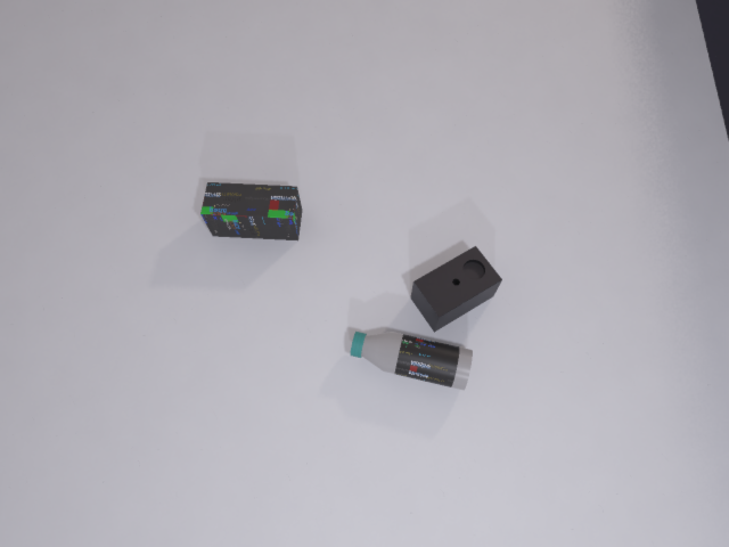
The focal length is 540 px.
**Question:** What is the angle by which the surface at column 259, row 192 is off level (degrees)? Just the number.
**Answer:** 0

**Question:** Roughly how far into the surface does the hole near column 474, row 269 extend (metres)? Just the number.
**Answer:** 0.007

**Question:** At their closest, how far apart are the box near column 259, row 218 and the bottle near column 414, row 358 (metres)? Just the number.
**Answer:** 0.159

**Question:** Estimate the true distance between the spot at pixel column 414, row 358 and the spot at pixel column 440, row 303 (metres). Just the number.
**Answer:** 0.072

